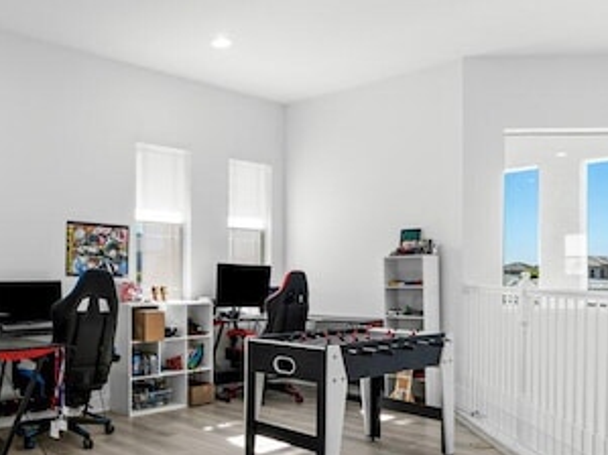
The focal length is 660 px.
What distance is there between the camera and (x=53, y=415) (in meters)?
5.17

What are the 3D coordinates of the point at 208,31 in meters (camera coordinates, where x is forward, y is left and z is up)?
(5.54, 0.82, 1.64)

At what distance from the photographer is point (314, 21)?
17.8 ft

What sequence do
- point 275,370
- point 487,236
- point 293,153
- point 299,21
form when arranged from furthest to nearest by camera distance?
point 293,153, point 487,236, point 299,21, point 275,370

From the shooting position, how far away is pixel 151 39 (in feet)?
18.6

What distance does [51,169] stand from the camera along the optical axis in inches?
220

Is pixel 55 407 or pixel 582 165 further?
pixel 582 165

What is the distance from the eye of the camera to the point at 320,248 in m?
7.54

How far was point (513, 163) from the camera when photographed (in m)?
6.80

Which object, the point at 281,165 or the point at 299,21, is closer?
the point at 299,21

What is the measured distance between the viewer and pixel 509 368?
5.34 metres

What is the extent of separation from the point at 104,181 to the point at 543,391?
4023mm

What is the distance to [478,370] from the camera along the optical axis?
591 cm

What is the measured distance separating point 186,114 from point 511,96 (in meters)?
3.17

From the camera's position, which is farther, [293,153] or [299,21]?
[293,153]

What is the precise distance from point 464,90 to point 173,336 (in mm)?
3557

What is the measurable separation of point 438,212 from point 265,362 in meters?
3.10

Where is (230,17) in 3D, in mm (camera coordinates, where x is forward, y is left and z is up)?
(5256, 598, 1659)

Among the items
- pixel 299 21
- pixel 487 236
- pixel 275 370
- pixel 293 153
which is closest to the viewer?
pixel 275 370

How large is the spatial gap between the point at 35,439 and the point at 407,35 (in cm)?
442

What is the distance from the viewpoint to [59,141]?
18.6 ft

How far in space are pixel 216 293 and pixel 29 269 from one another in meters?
2.02

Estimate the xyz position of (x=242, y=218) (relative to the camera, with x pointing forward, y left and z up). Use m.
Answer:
(7.53, 0.72, 0.10)
